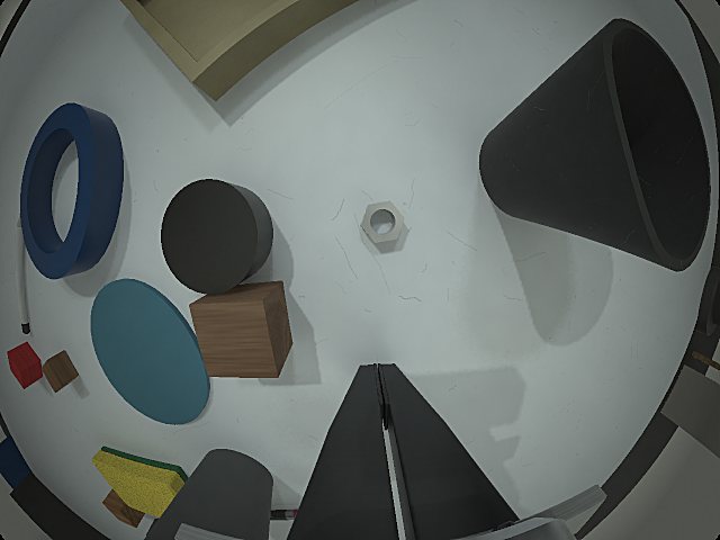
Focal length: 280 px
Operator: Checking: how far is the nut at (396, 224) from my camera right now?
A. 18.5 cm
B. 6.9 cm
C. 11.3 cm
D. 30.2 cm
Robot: C.
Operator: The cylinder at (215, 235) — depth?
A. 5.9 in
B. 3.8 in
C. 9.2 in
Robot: B.
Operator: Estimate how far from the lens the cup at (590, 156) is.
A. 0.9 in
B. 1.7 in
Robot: B.
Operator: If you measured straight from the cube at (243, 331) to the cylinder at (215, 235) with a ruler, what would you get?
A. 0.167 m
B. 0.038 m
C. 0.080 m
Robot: B.
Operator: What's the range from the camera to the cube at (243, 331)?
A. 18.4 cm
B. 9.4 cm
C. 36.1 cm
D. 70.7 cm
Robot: B.
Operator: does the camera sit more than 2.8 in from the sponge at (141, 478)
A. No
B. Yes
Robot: B.
